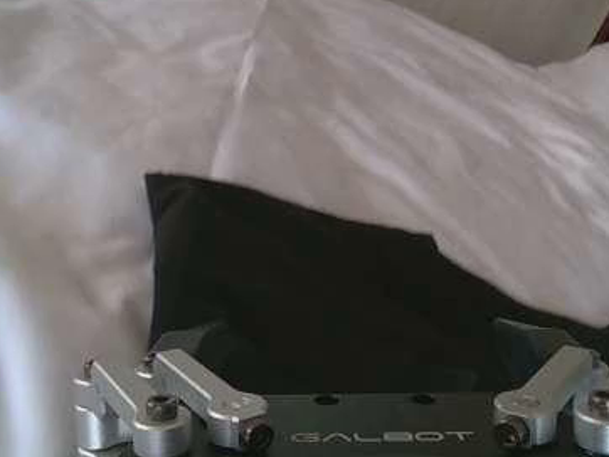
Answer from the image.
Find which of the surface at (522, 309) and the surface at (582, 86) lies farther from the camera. surface at (582, 86)
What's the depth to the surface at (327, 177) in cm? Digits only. 47.1
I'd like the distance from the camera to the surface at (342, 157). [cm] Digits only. 51.8
